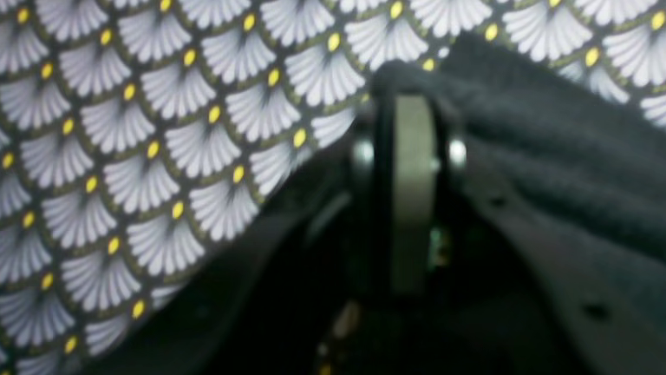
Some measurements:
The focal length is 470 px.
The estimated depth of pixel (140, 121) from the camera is 20.4 centimeters.
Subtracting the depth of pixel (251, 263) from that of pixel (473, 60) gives 10.0 centimeters.
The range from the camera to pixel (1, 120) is 21.8 centimeters.
